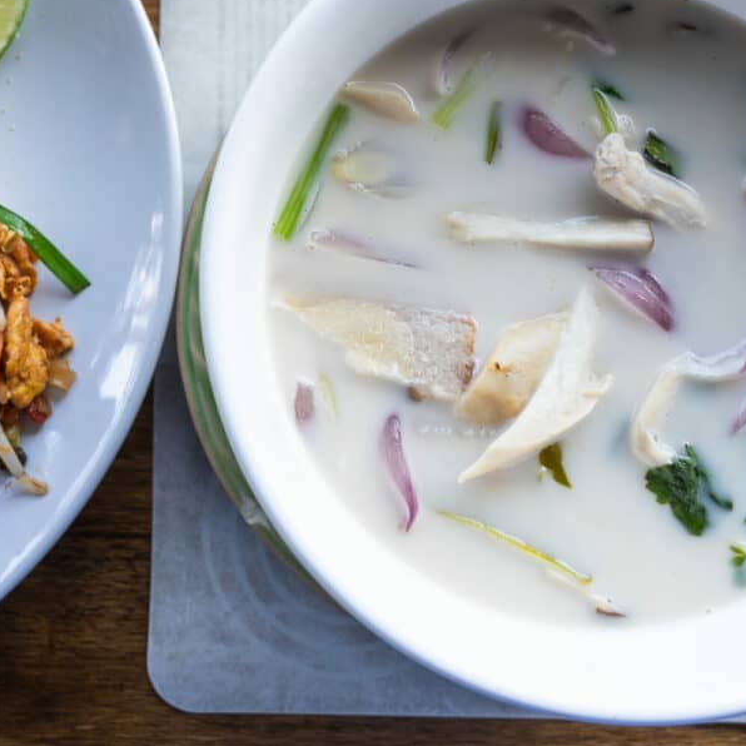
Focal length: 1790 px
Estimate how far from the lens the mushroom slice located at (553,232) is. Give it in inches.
Approximately 15.5 in

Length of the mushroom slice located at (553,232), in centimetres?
Approximately 4.5 cm

